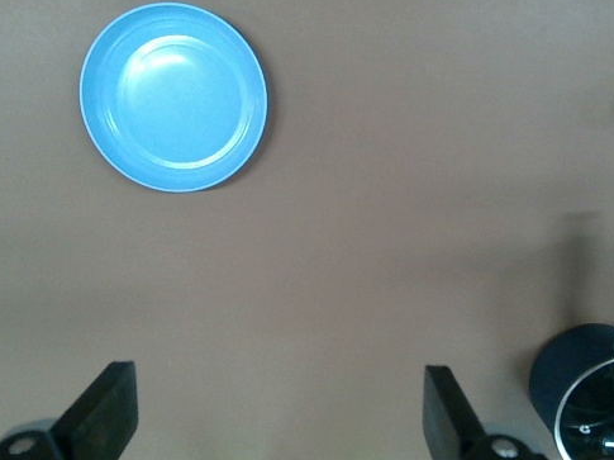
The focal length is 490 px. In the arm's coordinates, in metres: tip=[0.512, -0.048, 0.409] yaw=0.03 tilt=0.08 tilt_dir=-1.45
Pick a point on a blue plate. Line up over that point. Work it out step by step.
Blue plate: pixel (171, 81)
Spot straight below the gripper: (301, 179)
Error right in the image ≈ -0.141 m
Error up in the image ≈ 0.112 m
Image right, in the arm's axes = (cos(yaw), sin(yaw)) = (cos(0.03), sin(0.03)) = (1.000, 0.030)
Image up, in the arm's axes = (-sin(yaw), cos(yaw)) = (-0.030, 1.000)
Move = error right × image right + error up × image up = -0.141 × (1.000, 0.030) + 0.112 × (-0.030, 1.000) = (-0.144, 0.108) m
Target = tip + move = (0.512, -0.048) + (-0.144, 0.108) = (0.368, 0.060) m
Length of the move = √((-0.144)² + 0.108²) = 0.180 m
Already lined up (within 0.02 m)? 0.180 ≥ 0.02, so no
